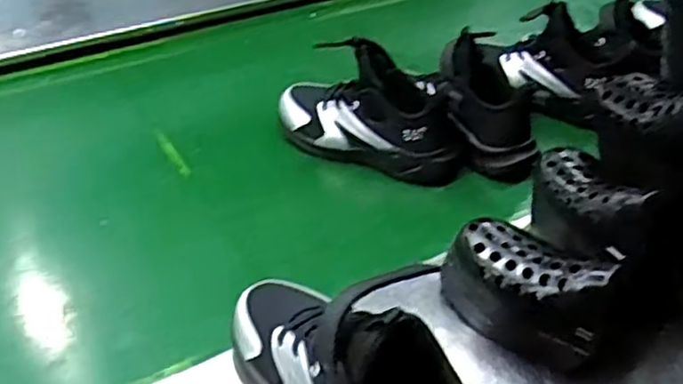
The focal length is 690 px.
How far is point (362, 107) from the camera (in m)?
0.68
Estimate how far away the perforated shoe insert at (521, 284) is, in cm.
48.7
